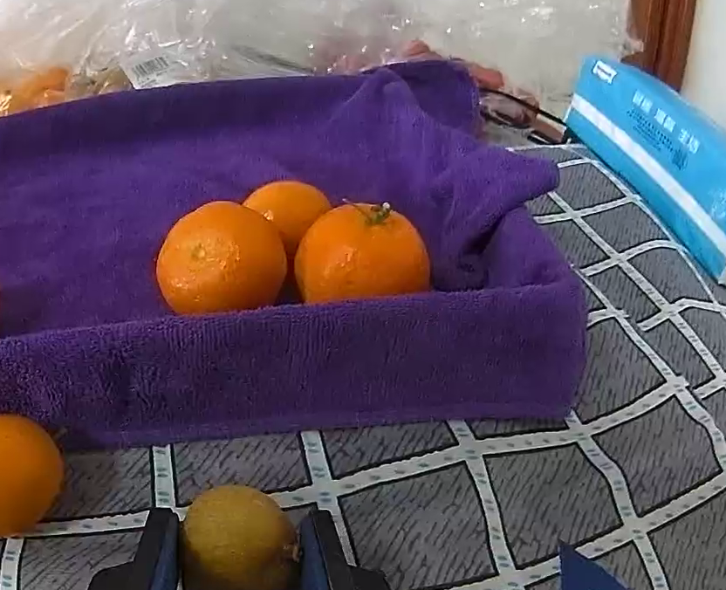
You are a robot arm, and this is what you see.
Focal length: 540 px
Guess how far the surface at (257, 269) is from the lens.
About 6.2 inches
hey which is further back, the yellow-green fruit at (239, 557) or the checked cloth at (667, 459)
The checked cloth
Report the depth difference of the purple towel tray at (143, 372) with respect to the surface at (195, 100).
About -6.0 inches
